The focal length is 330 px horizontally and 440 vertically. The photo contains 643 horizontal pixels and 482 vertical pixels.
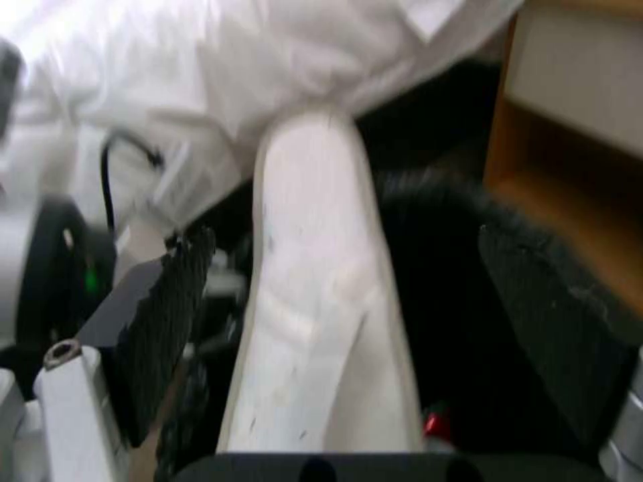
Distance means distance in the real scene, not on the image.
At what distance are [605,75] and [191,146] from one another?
64.6cm

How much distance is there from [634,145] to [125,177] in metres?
0.765

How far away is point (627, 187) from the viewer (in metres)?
0.760

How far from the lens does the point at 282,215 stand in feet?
0.701

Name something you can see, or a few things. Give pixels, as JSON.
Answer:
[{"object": "slipper", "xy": [321, 301]}]

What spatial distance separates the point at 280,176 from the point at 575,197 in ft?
2.784

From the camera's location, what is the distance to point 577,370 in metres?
0.082

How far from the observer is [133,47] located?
0.404 metres

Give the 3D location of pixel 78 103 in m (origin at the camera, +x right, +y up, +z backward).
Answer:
(-0.293, 0.123, -0.391)

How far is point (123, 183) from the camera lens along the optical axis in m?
0.421

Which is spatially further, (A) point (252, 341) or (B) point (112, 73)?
(B) point (112, 73)

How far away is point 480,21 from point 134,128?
0.532 m

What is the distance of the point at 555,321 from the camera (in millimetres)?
88

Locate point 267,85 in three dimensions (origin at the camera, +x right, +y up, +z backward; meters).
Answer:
(-0.077, 0.165, -0.465)

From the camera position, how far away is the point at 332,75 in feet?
1.670

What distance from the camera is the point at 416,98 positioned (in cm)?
76.0

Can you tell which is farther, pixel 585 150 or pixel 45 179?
pixel 585 150

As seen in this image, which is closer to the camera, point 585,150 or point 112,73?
point 112,73
